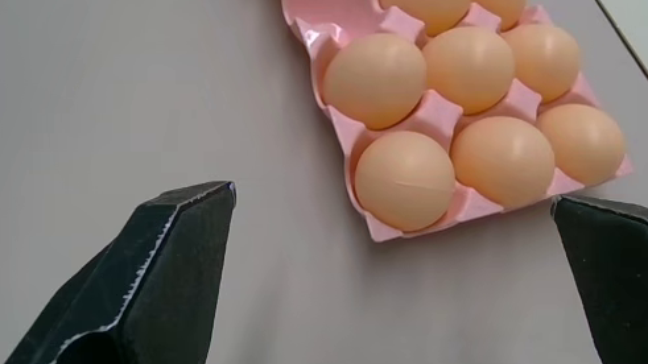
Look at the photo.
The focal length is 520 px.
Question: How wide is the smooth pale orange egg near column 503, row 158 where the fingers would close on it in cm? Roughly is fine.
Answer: About 4 cm

